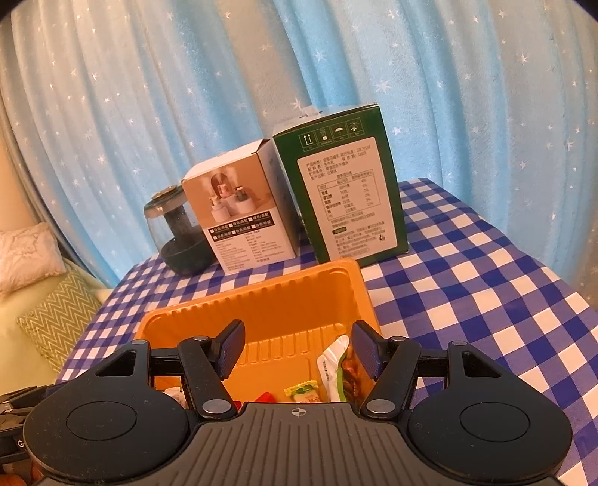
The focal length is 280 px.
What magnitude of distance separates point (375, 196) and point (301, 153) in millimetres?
104

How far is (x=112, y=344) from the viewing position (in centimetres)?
40.8

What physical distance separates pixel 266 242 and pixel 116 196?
74.6 centimetres

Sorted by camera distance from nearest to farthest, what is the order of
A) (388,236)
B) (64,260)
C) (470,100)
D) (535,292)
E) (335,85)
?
1. (535,292)
2. (388,236)
3. (470,100)
4. (335,85)
5. (64,260)

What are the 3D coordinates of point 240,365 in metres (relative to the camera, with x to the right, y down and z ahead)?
(-0.065, 0.121, 0.300)

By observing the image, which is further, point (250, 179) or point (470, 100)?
point (470, 100)

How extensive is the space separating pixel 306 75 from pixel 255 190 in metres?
0.37

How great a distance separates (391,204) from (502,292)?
17.4 centimetres

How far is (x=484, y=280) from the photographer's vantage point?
27.5cm

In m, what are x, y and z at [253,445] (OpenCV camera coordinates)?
(-0.008, 0.036, 0.045)

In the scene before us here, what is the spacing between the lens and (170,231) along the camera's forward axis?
0.50 metres

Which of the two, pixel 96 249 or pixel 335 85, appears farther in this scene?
pixel 96 249

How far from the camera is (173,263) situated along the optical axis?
0.51m

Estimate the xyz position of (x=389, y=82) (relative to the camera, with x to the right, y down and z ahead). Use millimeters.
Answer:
(189, -366, 475)

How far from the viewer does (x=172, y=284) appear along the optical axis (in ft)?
1.73

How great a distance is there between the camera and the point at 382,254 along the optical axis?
371 millimetres

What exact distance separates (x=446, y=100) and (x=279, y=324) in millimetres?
613

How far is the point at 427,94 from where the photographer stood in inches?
18.43

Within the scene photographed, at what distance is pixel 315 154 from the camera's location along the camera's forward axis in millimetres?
299

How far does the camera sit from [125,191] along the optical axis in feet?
2.73

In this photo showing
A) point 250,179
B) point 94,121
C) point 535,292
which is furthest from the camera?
point 94,121

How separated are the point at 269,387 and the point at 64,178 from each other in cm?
124.9

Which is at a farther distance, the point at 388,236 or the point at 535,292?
the point at 388,236
